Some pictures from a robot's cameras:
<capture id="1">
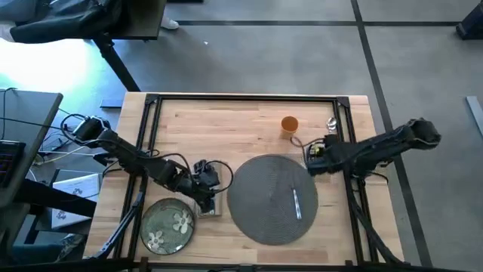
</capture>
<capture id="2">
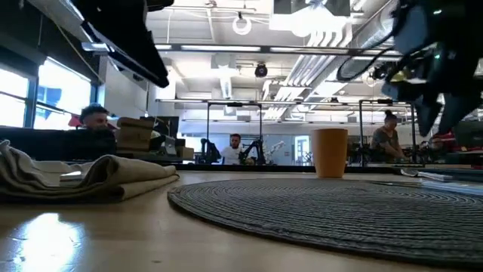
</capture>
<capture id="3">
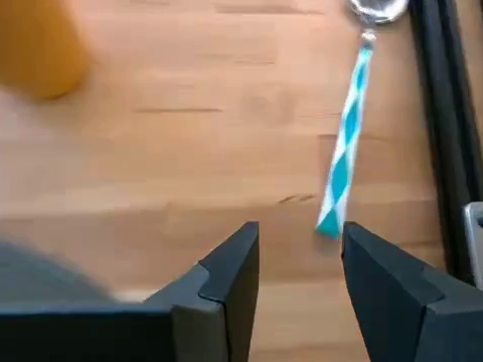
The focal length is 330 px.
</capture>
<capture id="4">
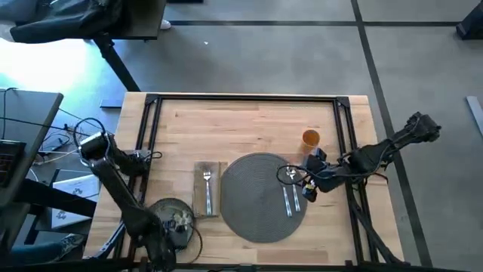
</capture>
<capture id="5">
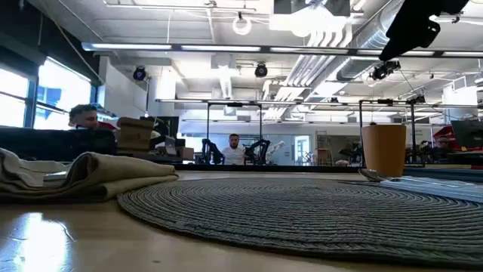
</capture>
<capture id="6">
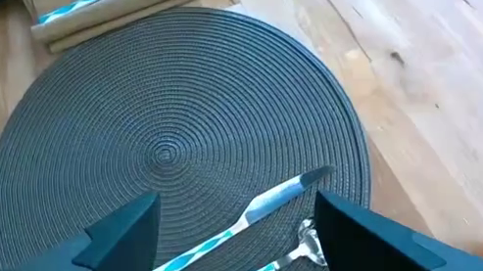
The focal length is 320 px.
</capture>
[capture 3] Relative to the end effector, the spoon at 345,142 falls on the right.
